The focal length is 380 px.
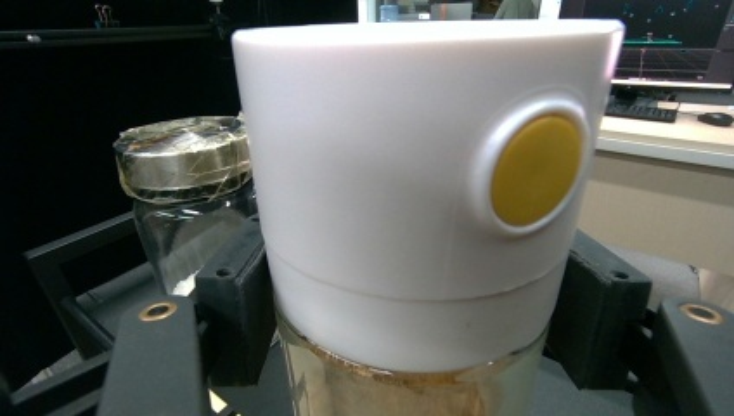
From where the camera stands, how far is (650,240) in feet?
4.313

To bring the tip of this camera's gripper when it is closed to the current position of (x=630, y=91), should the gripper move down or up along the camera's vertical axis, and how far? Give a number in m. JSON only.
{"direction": "up", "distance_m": 0.528}

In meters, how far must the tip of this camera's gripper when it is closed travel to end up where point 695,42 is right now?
2.029

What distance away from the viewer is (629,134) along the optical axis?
126.7cm

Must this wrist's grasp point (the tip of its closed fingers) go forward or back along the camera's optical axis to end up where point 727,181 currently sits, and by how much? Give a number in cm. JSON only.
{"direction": "forward", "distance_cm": 101.7}

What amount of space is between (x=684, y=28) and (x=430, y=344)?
6.785ft

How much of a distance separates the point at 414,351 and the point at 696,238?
1.602m

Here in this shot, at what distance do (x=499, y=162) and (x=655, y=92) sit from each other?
6.819 ft

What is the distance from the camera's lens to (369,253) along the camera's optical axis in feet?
0.195

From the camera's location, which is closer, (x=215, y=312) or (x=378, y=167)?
(x=378, y=167)

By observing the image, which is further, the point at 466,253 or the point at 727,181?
the point at 727,181

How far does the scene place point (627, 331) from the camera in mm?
76

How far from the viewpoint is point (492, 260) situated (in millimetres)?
60

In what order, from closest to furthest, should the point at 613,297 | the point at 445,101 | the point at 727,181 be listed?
1. the point at 445,101
2. the point at 613,297
3. the point at 727,181

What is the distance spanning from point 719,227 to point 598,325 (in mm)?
1552

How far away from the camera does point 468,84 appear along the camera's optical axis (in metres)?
0.048

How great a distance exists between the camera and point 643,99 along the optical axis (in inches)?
64.57

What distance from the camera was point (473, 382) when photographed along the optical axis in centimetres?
6.9

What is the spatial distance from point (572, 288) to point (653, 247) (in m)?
1.577

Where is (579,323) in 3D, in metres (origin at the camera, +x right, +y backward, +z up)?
(0.046, -0.081, -0.025)

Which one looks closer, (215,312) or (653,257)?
(215,312)

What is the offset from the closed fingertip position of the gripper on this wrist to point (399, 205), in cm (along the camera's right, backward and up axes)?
(-0.4, 5.7, 0.7)

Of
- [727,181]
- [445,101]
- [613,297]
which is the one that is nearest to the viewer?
[445,101]

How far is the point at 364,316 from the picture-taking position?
0.212ft

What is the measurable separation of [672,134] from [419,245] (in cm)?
157.8

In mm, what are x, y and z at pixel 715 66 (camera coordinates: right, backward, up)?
(1387, -1489, 560)

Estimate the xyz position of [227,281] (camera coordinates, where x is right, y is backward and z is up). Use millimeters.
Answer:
(-27, -73, -14)
